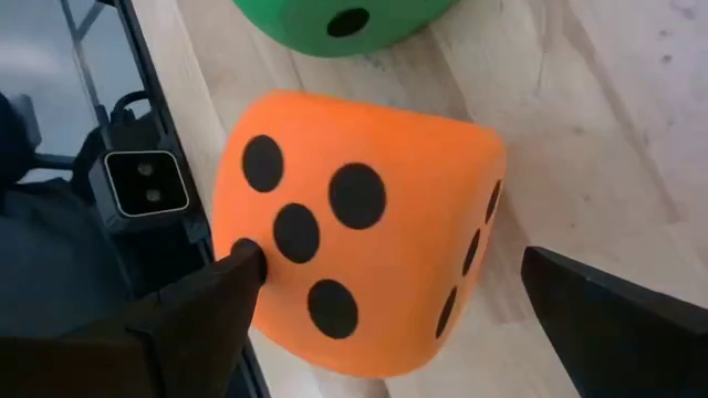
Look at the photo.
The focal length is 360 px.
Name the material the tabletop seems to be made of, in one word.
Wood
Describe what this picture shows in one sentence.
A close-up from a gripper camera shows a soft-looking orange die with black dots between two dark gripper fingers, with part of a green object with a black dot nearby on a pale wooden surface.
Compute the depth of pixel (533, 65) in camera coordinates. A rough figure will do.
0.14 m
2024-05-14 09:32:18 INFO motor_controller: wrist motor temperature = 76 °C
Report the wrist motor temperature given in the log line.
The wrist motor temperature is 76 °C.
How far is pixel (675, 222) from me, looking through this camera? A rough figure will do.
0.12 m
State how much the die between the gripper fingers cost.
Can't tell from the photo.
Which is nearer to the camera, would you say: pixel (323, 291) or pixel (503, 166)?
pixel (323, 291)
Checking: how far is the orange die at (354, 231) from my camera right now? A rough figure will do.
0.09 m
